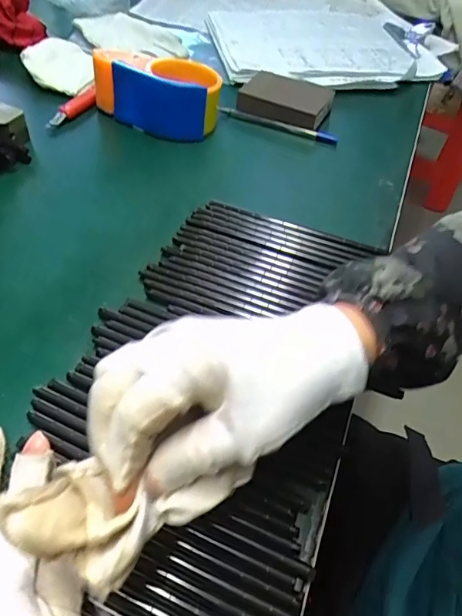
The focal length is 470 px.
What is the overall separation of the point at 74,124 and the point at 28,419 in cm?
37.2

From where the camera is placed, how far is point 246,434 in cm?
19.1

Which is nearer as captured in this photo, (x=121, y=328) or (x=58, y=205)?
(x=121, y=328)

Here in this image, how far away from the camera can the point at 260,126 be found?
545 millimetres

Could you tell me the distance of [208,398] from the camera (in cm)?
19.5

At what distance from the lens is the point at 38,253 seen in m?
0.390

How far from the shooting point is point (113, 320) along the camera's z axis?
1.112 ft

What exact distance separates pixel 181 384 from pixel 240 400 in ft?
0.081

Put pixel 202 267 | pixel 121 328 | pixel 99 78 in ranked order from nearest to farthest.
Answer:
pixel 121 328 → pixel 202 267 → pixel 99 78

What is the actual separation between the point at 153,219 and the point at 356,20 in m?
0.565

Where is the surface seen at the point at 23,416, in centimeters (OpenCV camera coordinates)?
(-12.7, 6.6, 28.8)

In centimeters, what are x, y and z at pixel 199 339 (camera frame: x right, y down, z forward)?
(-1.4, 1.4, 20.5)

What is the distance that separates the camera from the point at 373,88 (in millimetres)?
625

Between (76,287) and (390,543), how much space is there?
12.79 inches

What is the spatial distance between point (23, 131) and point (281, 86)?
0.318m

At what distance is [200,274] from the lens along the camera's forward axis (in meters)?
0.373

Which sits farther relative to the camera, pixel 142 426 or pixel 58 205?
pixel 58 205

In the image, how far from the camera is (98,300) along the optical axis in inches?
13.94

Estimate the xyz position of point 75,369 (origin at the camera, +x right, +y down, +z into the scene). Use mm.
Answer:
(-102, 40, 310)

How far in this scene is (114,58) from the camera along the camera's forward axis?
1.596ft

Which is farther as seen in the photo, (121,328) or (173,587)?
(121,328)

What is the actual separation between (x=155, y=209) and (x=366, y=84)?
373 millimetres

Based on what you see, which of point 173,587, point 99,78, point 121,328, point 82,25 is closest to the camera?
point 173,587
